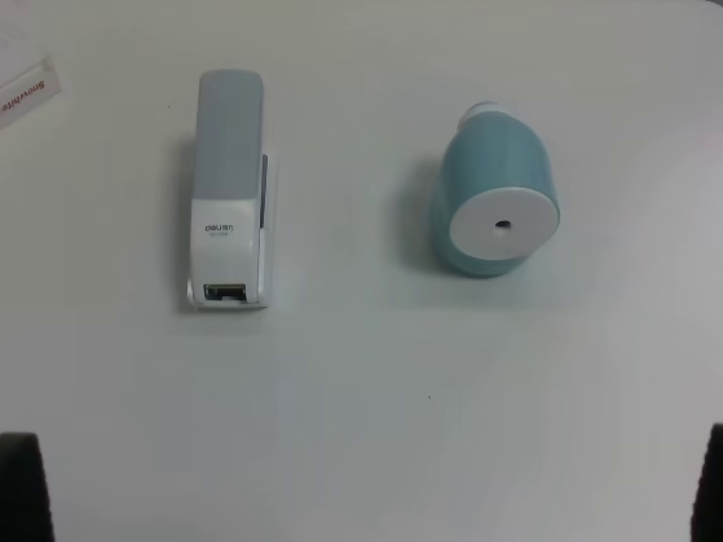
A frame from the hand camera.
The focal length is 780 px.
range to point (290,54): 60.2 centimeters.
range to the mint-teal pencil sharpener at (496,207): 41.1 centimeters.
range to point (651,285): 47.5 centimeters.
